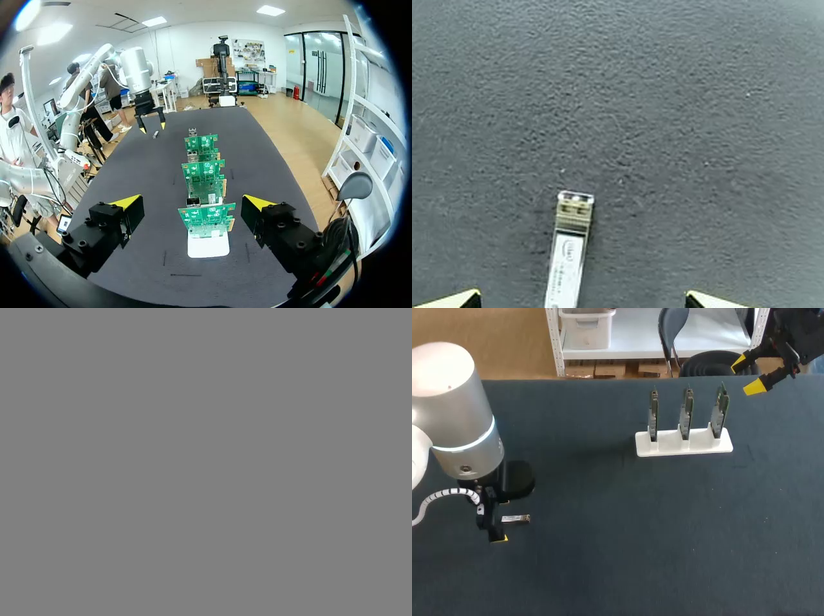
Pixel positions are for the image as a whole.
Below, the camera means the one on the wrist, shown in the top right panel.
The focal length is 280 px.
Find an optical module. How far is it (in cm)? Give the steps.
Location: (566, 274)
Edge pixels: (550, 254), (584, 258)
Size in the image = √((584 − 550)² + (258 − 254)²) = 34 px
Physical size ≈ 1.4 cm
Depth = focal length × physical size / size in the image = 280 × 1.4 / 34 = 11.5 cm
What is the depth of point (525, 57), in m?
0.120
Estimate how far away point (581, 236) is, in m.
0.111
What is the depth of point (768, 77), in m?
0.113
